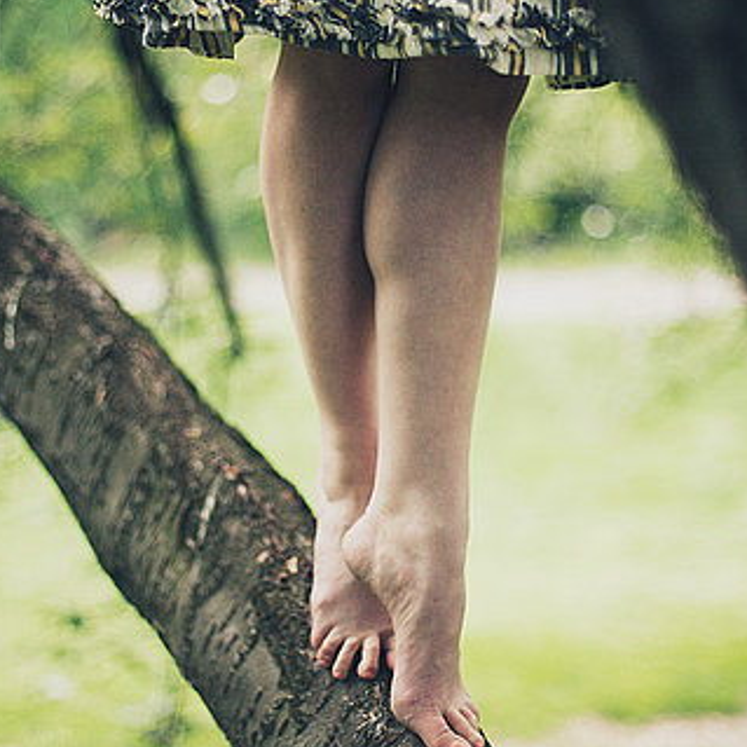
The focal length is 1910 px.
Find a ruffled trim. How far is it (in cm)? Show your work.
Pixel: (359, 29)
Edge pixels: (92, 1), (602, 48)
Span in the image = sqrt((602 - 92)^2 + (48 - 1)^2) = 512 px
Physical span ≈ 43.0 cm
Depth = focal length * physical span / span in the image = 1910 * 43.0 / 512 = 160.4 cm
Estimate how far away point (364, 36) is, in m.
1.597
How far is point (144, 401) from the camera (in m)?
1.764
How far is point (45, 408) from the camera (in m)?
1.797
